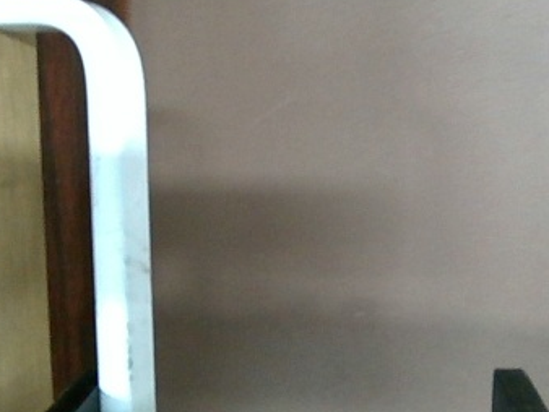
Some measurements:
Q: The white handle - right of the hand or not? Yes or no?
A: no
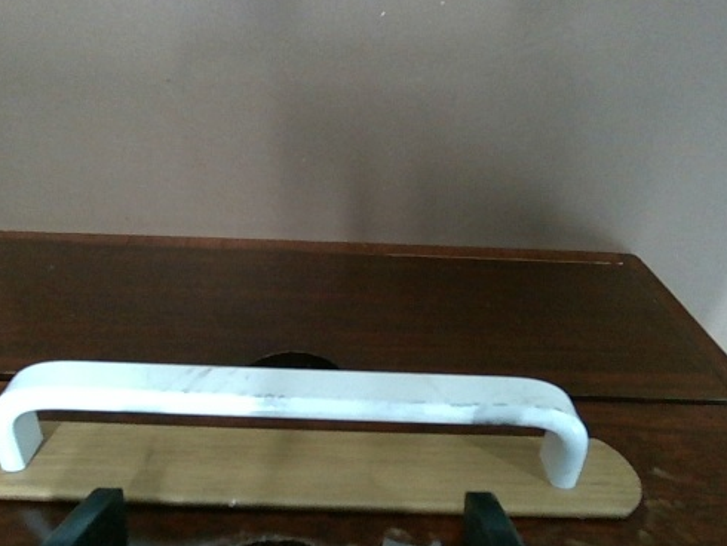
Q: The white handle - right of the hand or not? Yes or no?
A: yes
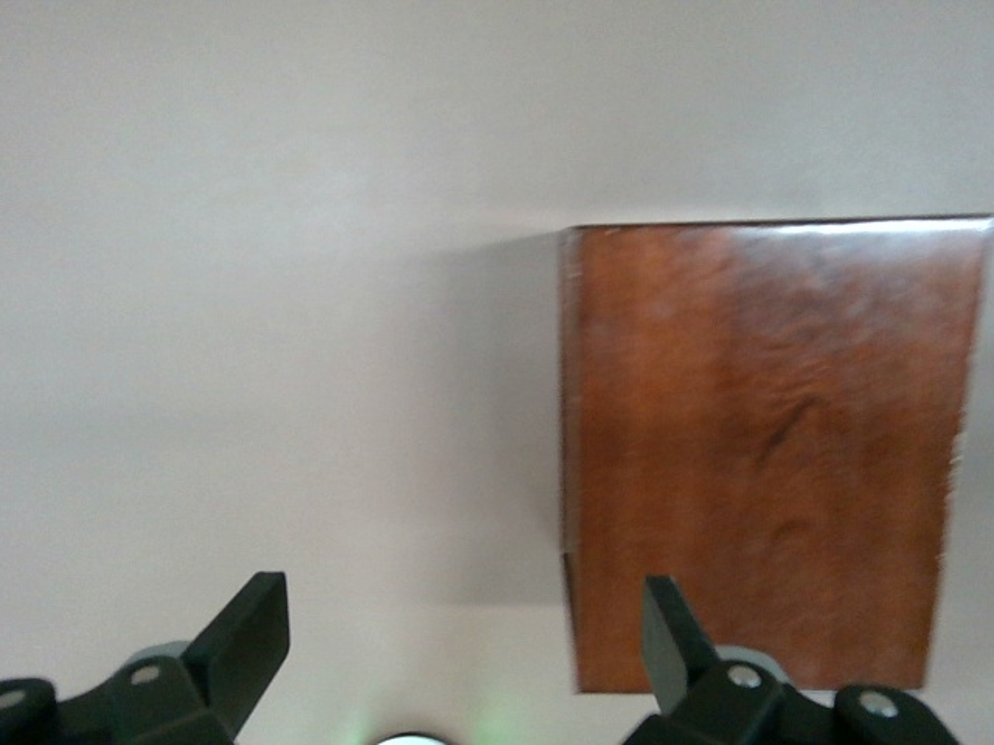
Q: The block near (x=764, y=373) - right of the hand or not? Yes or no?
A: yes
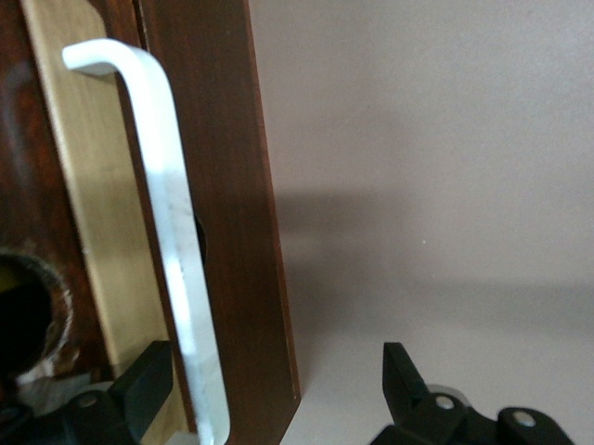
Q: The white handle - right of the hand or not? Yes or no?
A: no
